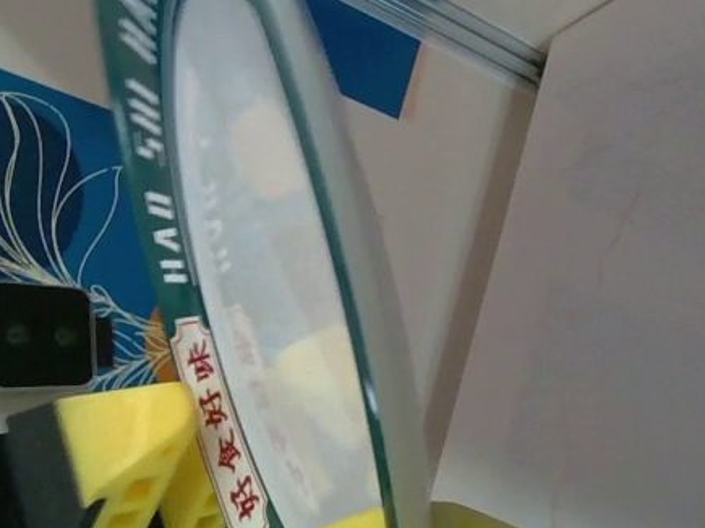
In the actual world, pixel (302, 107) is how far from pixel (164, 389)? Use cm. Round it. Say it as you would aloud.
Fifteen centimetres

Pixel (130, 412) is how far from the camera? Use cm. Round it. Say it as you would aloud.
Nineteen centimetres

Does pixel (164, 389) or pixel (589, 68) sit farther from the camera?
Pixel (589, 68)

